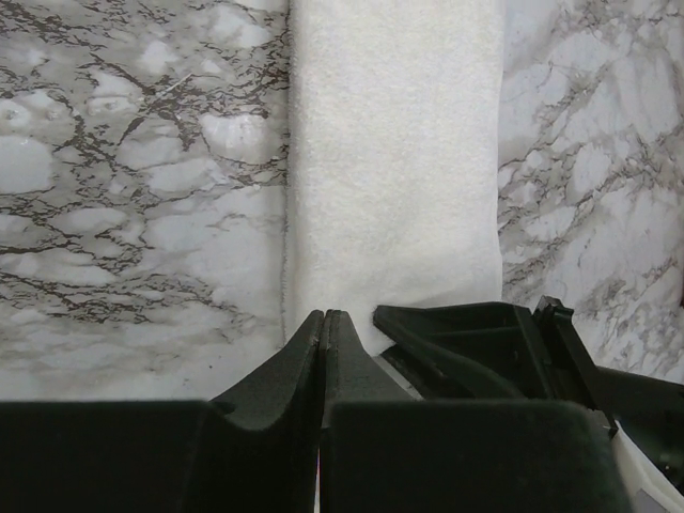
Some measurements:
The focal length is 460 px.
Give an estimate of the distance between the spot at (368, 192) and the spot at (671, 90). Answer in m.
0.441 m
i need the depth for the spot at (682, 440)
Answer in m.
0.209 m
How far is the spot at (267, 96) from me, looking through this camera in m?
0.225 m
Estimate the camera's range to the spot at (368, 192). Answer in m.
0.255 m
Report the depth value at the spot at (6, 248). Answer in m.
0.173 m
